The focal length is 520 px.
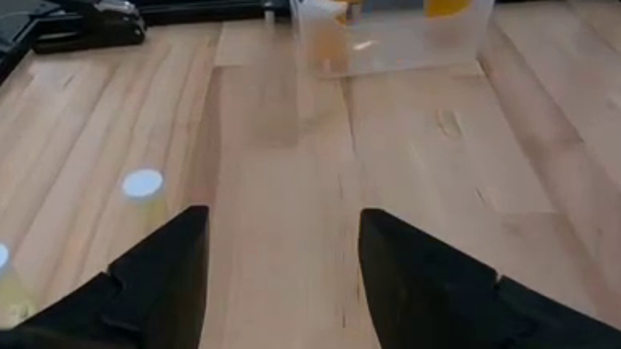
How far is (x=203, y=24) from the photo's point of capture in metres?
0.65

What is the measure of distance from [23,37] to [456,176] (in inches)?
20.88

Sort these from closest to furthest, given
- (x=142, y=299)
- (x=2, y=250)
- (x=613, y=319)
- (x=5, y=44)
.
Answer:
(x=142, y=299)
(x=2, y=250)
(x=613, y=319)
(x=5, y=44)

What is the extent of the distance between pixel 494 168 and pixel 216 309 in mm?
241

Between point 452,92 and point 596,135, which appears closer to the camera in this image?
point 596,135

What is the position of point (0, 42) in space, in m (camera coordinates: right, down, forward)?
(-0.378, -0.161, 0.587)

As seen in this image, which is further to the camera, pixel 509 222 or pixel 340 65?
pixel 340 65

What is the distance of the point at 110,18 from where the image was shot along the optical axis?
0.59 meters

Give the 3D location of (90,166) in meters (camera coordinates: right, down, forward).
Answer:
(-0.193, -0.007, 0.438)

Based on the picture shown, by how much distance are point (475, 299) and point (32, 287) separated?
0.35 m

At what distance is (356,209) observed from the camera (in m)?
0.39

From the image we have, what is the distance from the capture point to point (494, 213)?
1.277ft

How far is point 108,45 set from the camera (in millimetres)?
612

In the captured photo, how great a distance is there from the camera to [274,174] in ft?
1.40

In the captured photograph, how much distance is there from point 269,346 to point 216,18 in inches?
18.52

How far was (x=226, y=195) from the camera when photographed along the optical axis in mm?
409

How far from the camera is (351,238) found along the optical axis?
14.70 inches

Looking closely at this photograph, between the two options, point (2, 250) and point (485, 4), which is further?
point (485, 4)

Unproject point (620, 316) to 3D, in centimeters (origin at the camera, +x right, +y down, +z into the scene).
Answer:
(17.6, 8.1, 32.6)

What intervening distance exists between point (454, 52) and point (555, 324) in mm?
504

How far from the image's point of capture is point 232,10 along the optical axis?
650mm

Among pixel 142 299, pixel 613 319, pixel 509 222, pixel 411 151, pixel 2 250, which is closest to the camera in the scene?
pixel 142 299

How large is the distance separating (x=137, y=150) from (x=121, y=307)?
41.6 cm
